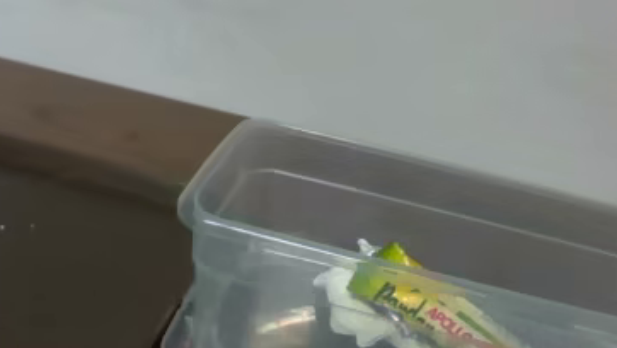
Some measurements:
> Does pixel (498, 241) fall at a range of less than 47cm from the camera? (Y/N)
Y
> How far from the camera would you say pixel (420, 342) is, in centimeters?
31.3cm
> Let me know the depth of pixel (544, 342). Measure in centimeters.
32.8cm
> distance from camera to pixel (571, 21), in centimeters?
52.6cm
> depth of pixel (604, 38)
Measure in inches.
20.7in
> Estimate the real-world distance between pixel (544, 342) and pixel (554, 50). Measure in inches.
12.8in
